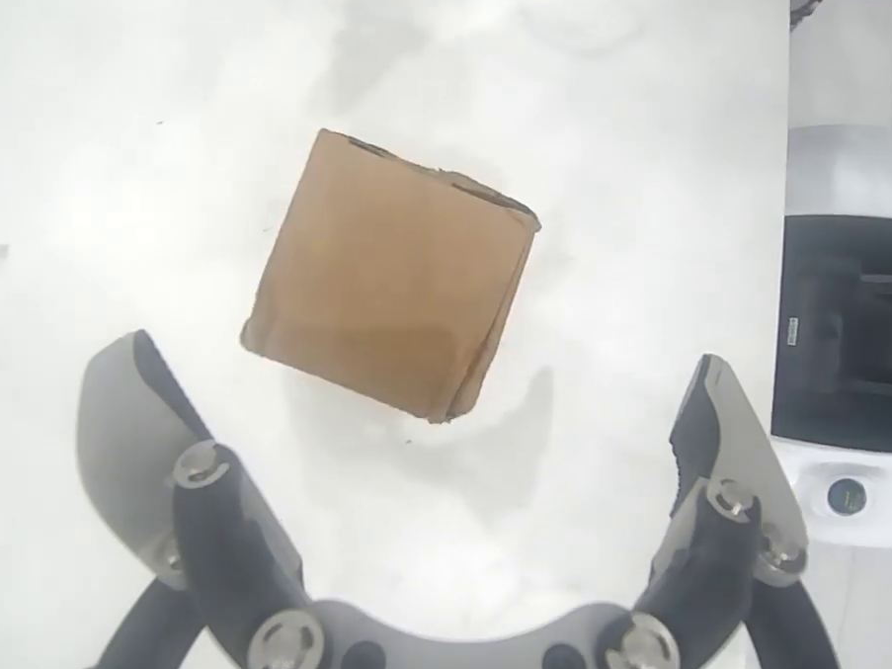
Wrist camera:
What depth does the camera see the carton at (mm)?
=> 159 millimeters
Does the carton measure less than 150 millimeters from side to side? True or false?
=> true
